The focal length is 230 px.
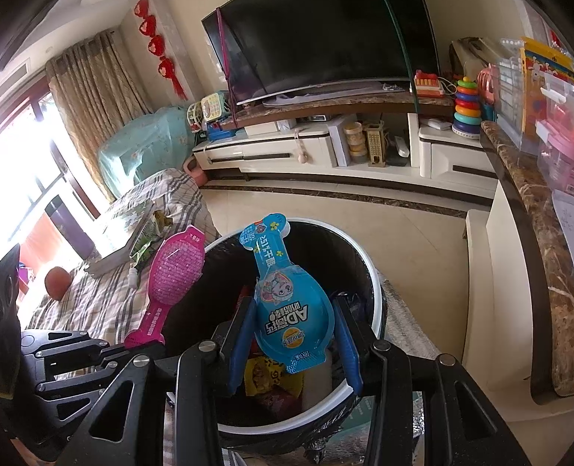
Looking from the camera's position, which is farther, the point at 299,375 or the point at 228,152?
the point at 228,152

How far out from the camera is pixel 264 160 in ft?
4.271

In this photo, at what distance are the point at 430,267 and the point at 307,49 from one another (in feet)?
3.707

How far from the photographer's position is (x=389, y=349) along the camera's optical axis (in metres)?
0.070

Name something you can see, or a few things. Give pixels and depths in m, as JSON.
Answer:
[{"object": "blue pack", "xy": [287, 304], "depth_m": 0.111}]

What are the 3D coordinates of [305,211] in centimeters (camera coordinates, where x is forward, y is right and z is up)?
(110.4, 8.7, 10.4)

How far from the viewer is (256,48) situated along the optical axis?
38.10 inches

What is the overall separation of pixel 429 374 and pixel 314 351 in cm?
5.9

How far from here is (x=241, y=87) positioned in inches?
47.89

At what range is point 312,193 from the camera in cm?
117.6

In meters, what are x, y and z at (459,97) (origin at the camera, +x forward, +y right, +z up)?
(0.560, 0.642, 0.522)

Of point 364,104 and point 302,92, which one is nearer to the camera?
point 364,104

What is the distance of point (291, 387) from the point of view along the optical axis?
198 millimetres

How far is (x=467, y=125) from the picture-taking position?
58.4 cm

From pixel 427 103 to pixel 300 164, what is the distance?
0.716 m

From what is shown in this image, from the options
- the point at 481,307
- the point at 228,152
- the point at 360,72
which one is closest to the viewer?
the point at 481,307

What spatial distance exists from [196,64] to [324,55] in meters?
1.204

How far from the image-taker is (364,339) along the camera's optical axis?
8.0cm
